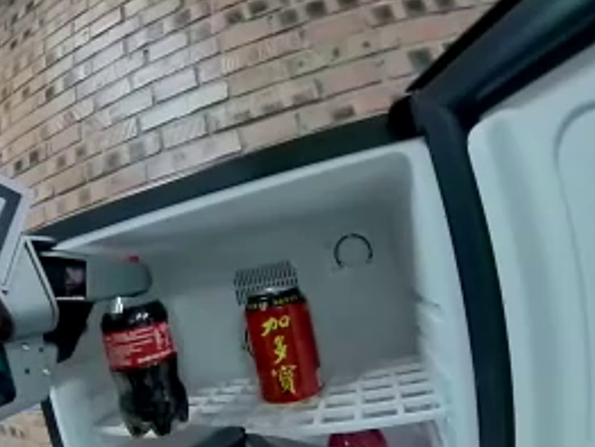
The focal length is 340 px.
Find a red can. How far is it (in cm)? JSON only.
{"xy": [285, 341], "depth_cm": 31.4}
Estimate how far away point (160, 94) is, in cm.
74.1
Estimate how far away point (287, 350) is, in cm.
31.3
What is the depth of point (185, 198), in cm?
25.5
